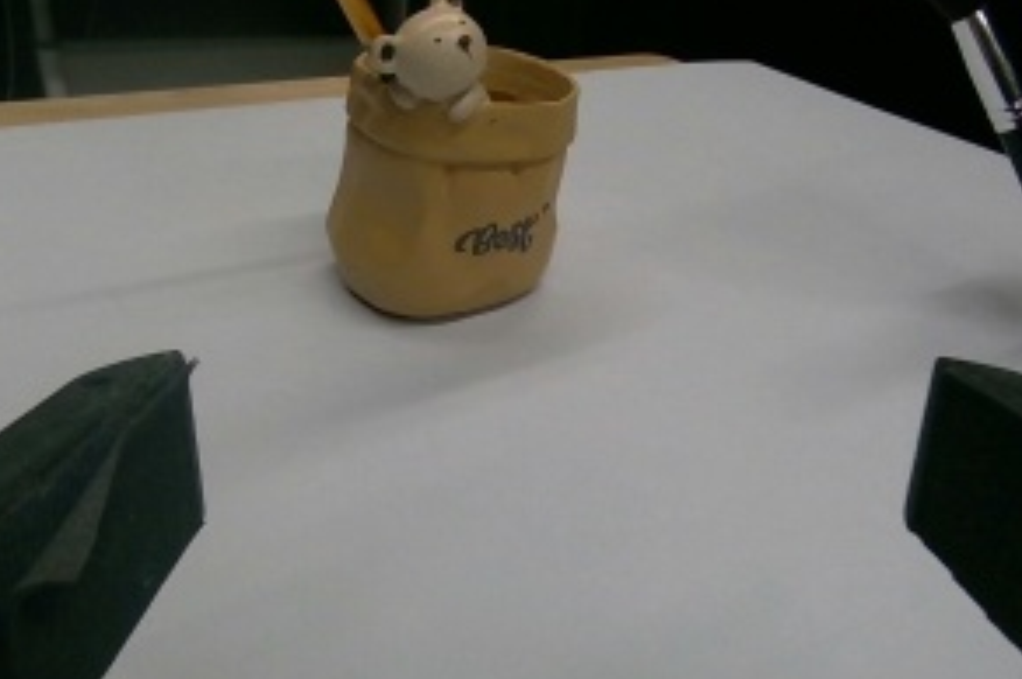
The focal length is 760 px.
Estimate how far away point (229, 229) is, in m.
0.307
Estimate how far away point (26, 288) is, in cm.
25.6
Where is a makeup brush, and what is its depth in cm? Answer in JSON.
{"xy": [1002, 92], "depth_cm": 27.6}
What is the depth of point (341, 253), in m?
0.265
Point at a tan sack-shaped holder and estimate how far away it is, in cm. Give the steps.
Location: (449, 194)
Edge pixels: (342, 167), (553, 200)
Size in pixels = √((553 − 342)² + (200 − 167)²) = 214 px
Actual size ≈ 7.3 cm
Distance = focal length × actual size / size in pixels = 760 × 7.3 / 214 = 25.9 cm
